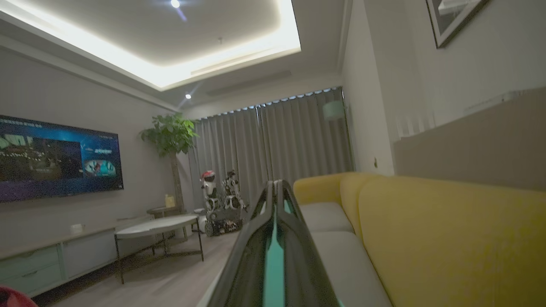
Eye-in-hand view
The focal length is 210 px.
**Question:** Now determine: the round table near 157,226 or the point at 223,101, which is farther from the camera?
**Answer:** the point at 223,101

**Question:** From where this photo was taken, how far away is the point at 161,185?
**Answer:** about 11 ft

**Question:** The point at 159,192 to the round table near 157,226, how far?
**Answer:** about 5 ft

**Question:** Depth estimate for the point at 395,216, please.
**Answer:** about 2 ft

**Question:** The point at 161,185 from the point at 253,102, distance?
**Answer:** about 7 ft

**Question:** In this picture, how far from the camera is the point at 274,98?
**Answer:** about 12 ft

